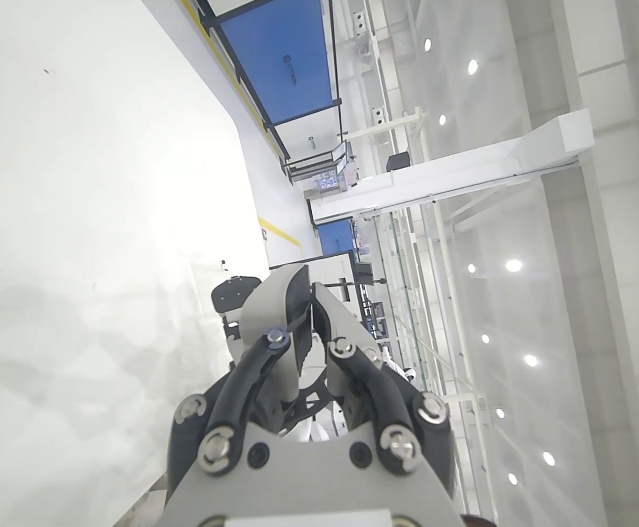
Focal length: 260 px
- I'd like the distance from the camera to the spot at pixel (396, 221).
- About 512.4 cm.
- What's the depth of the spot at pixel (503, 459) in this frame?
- About 376.8 cm.
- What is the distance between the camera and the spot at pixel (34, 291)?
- About 15.0 cm.
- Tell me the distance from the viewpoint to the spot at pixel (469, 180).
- About 313.9 cm.
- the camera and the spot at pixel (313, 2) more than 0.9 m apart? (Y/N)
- Y.
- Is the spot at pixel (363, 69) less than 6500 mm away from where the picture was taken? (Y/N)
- Y.
